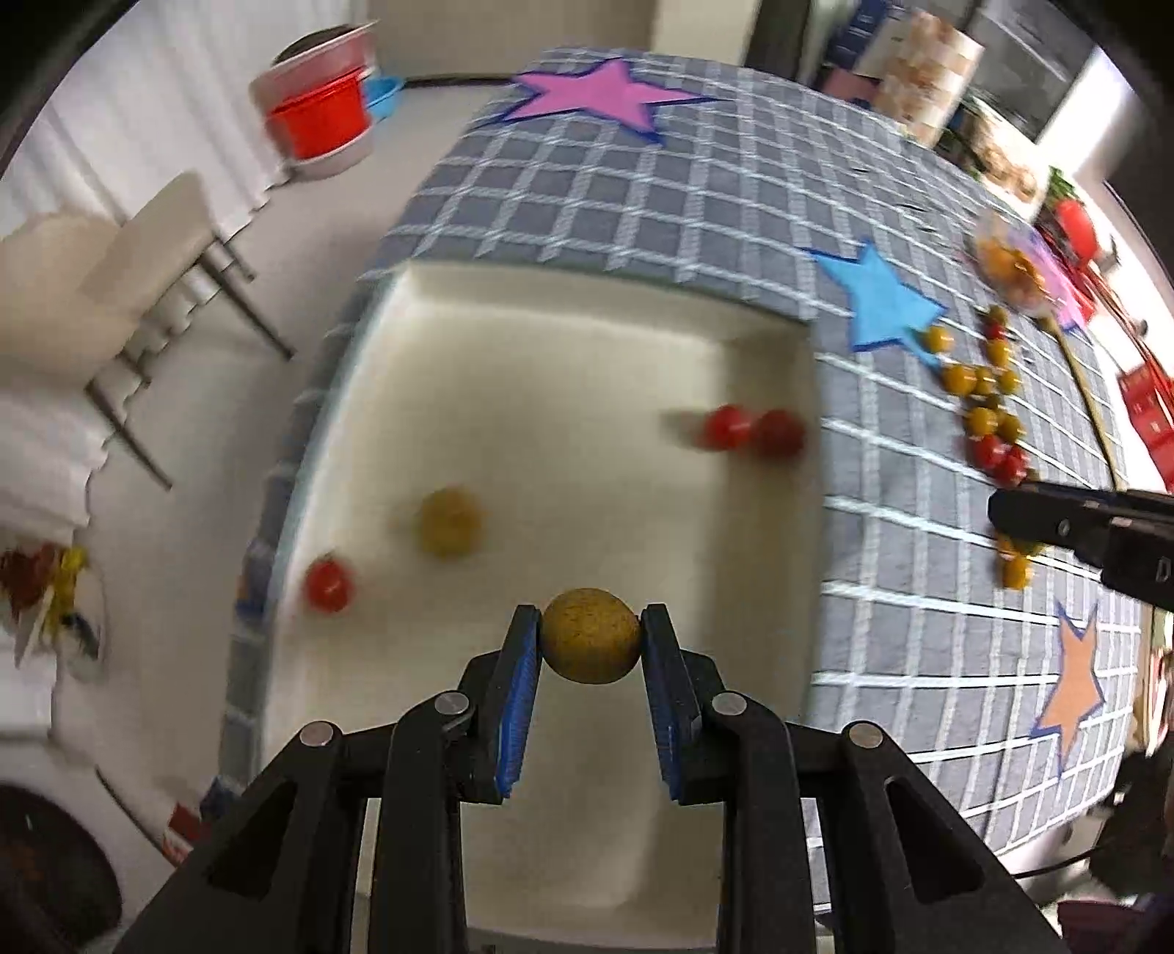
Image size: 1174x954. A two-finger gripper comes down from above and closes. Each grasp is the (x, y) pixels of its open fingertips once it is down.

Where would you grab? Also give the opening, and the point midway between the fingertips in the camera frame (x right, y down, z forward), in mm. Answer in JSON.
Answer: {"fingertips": [[686, 383], [758, 490]], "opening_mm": 60, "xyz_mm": [60, -29, 198]}

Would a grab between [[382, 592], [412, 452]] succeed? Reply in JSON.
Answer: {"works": false, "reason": "misses"}

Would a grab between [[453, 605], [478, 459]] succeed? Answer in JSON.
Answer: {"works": true}

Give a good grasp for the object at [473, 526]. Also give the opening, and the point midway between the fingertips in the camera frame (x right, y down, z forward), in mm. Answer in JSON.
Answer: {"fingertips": [[405, 528], [508, 528]], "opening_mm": 44, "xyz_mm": [-55, 12, 178]}

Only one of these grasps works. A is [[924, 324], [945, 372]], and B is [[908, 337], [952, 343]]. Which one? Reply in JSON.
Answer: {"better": "B", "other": "blocked"}

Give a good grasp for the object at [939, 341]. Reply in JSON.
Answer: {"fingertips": [[907, 333], [957, 357]]}

